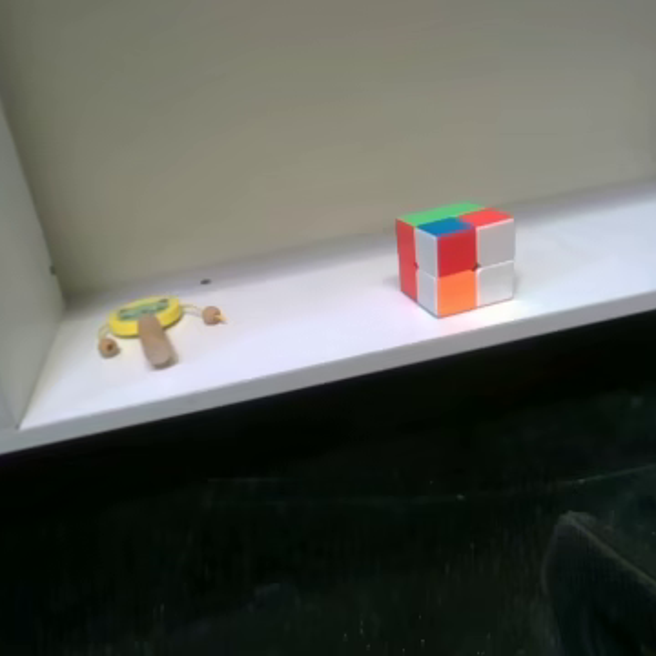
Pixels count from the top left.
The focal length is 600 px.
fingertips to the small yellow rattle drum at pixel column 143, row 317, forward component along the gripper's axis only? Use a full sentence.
Depth-wise, along the approach, the small yellow rattle drum at pixel column 143, row 317 lies in front of the fingers by 0.280 m.

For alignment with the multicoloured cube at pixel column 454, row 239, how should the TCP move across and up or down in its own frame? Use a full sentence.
To center the multicoloured cube at pixel column 454, row 239 on the tool axis, the gripper moves 0.100 m to the right and 0.035 m down.

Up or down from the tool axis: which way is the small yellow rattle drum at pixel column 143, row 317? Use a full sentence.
For pointing at the small yellow rattle drum at pixel column 143, row 317, the required vertical shift in the gripper frame is down.

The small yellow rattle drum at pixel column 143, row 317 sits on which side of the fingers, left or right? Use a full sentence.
The side of the gripper that the small yellow rattle drum at pixel column 143, row 317 is on is the left.

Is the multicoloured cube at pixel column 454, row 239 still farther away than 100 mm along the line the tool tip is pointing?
Yep

